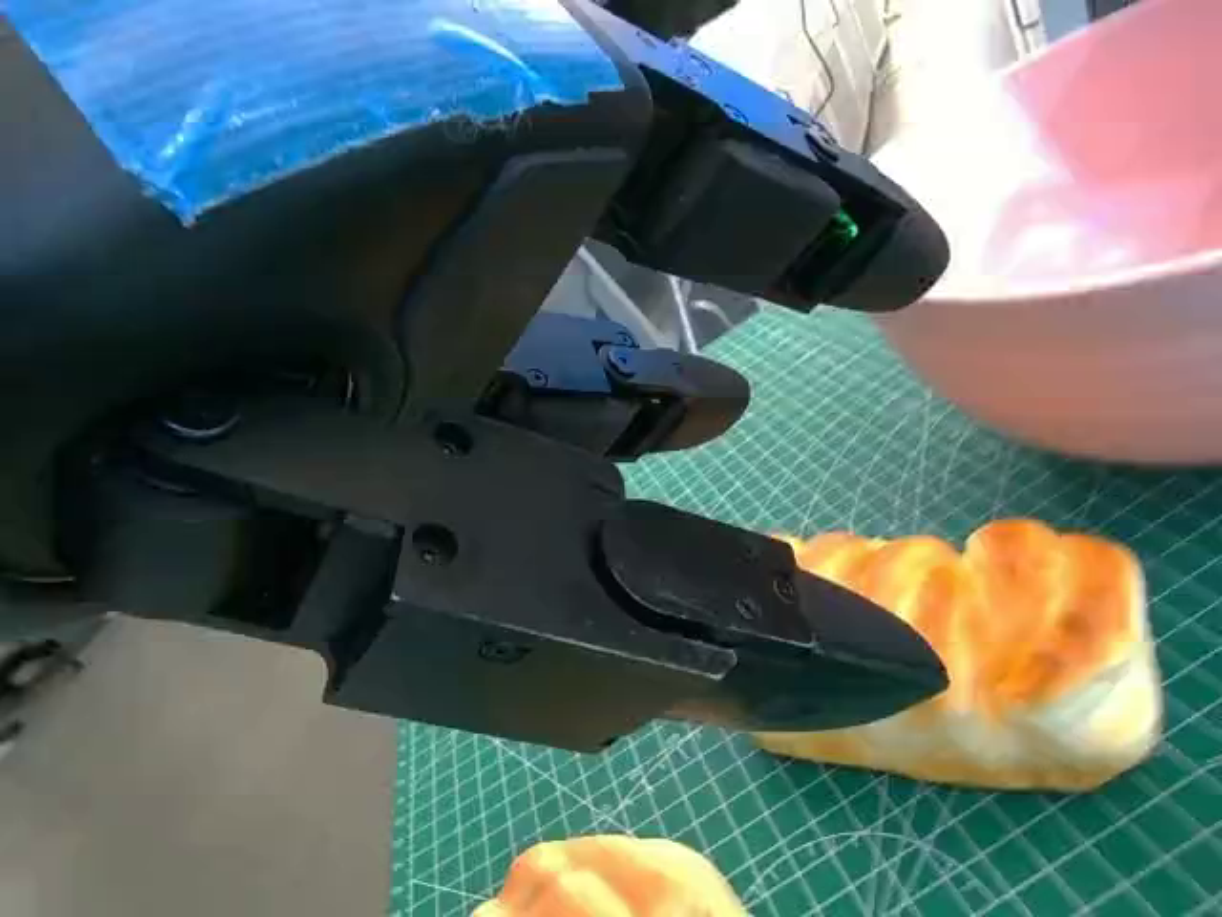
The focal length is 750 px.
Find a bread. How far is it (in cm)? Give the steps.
Position in the image: (993, 652)
Endpoints: (952, 785), (980, 528)
Size in pixels = sqrt((980 - 952)^2 + (785 - 528)^2) = 259 px
Actual size: about 6.0 cm
Distance = focal length * actual size / size in pixels = 750 * 6.0 / 259 = 17.4 cm
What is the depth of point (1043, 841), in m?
0.161
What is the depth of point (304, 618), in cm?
6.8
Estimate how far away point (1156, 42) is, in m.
0.278
